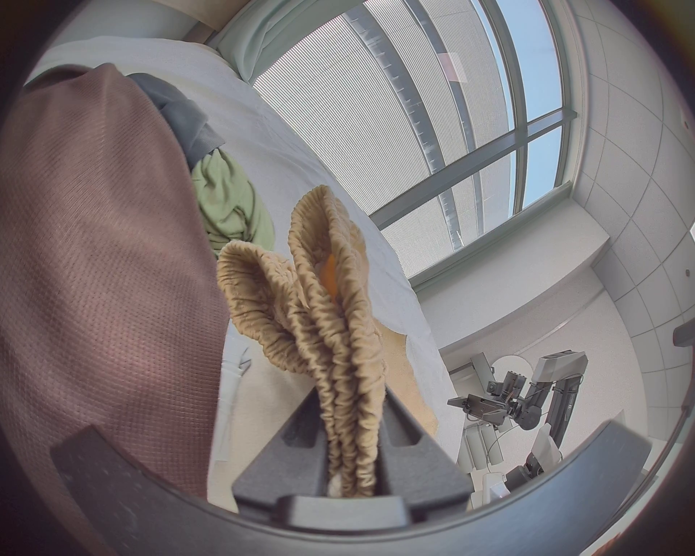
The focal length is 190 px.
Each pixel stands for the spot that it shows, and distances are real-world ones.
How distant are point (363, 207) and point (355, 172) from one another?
324mm

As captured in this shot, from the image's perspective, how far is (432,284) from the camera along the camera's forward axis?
214.4 centimetres

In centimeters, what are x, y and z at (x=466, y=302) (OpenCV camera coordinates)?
(133.3, 26.5, 187.8)

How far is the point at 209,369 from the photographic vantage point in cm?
8.9

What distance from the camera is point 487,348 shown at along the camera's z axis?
6.793 ft

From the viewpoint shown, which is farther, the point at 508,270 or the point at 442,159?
the point at 508,270

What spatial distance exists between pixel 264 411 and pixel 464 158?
73.38 inches

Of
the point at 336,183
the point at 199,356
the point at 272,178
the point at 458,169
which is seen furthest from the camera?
the point at 458,169

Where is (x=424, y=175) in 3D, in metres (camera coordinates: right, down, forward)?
(0.629, -0.837, 1.343)

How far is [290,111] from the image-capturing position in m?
0.77

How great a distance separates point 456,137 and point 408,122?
0.46m

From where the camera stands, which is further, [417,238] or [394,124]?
[417,238]

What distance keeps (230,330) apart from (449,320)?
2.22 meters

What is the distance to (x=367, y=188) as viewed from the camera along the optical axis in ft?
4.38

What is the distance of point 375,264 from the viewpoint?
672 mm

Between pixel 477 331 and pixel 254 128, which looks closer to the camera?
pixel 254 128

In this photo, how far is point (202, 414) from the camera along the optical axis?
2.79 inches

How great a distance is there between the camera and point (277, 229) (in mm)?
257

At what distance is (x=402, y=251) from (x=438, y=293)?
74.3cm

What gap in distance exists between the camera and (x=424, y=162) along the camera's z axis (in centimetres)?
124.3

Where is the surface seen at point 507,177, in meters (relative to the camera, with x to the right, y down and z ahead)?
(1.588, -1.006, 1.360)

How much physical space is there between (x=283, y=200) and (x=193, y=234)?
0.23 m

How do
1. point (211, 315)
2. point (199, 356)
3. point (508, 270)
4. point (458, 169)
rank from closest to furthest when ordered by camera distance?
point (199, 356) < point (211, 315) < point (458, 169) < point (508, 270)
